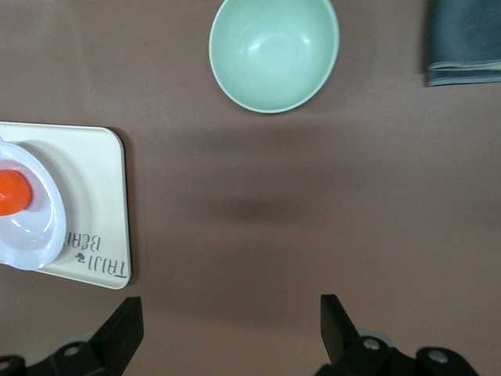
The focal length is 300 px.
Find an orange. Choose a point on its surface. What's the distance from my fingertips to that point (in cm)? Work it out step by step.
Where the fingertips would meet: pixel (232, 299), depth ≈ 16.4 cm
Orange: pixel (16, 193), depth ≈ 49.1 cm
Forward = object depth - fingertip depth = 49.1 - 16.4 = 32.7 cm
Right of the fingertips ≈ -37.5 cm
Down from the fingertips ≈ -5.2 cm
Distance = √(forward² + right² + down²) = √(32.7² + (-37.5)² + (-5.2)²) = 50.0 cm
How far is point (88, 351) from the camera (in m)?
0.10
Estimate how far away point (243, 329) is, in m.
0.46
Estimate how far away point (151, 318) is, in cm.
50.7
